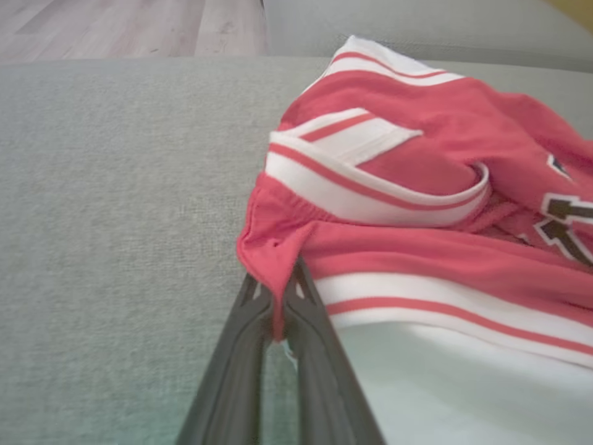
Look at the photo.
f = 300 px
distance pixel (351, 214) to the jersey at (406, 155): 3.3cm
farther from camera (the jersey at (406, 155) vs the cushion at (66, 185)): the cushion
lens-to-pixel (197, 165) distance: 17.0cm
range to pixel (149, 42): 111.8cm
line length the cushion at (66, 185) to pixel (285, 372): 14.9cm
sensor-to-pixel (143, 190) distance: 15.6cm
